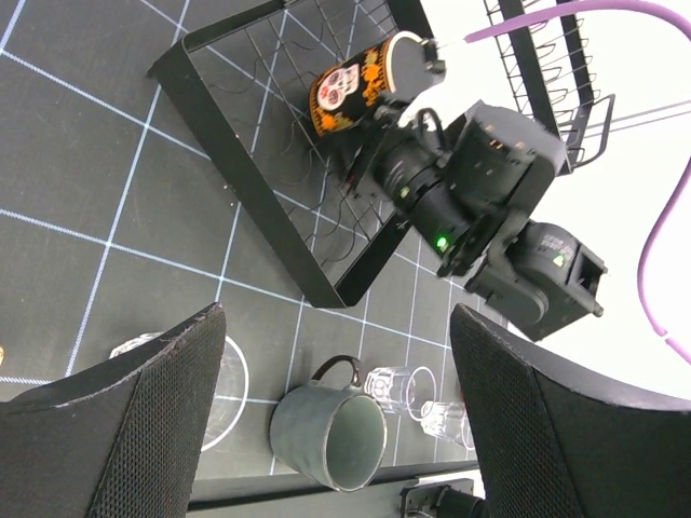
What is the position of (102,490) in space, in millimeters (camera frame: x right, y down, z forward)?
(-43, 40, 73)

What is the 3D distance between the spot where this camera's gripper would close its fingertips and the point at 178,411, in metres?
0.062

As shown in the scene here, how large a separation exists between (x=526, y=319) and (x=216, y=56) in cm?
37.3

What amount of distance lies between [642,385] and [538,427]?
0.843m

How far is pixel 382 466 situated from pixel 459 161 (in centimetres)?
43.2

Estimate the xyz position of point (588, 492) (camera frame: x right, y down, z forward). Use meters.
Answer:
(0.040, 0.038, 0.070)

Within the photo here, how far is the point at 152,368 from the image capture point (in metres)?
0.092

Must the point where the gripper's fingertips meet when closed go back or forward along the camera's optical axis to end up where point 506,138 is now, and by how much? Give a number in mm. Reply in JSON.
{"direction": "forward", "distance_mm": 117}

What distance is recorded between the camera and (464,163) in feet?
0.962

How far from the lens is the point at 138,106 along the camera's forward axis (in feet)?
1.174

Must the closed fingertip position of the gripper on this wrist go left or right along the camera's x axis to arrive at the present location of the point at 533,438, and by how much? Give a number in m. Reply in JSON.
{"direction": "right", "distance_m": 0.042}

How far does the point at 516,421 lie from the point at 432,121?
320 mm

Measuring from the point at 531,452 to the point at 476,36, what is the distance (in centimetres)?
32.2

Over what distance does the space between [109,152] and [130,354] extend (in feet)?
0.982

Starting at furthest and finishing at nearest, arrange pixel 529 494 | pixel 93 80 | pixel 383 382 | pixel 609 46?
pixel 609 46 > pixel 383 382 > pixel 93 80 > pixel 529 494

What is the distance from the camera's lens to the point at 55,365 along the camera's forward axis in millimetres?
301

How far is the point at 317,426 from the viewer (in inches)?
15.03

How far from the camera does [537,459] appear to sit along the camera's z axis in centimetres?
8.5

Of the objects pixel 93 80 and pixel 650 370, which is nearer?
pixel 93 80

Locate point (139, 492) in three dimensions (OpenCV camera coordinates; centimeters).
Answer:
(-4.2, 4.7, 8.6)

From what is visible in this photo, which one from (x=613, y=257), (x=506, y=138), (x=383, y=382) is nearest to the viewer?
(x=506, y=138)

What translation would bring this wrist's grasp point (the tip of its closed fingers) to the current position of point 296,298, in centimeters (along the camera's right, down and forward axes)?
(-5.2, 2.3, 32.0)

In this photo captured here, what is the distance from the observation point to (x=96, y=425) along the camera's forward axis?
0.071m

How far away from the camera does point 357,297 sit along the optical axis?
1.471 feet

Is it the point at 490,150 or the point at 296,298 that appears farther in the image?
the point at 296,298

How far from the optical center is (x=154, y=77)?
369 mm
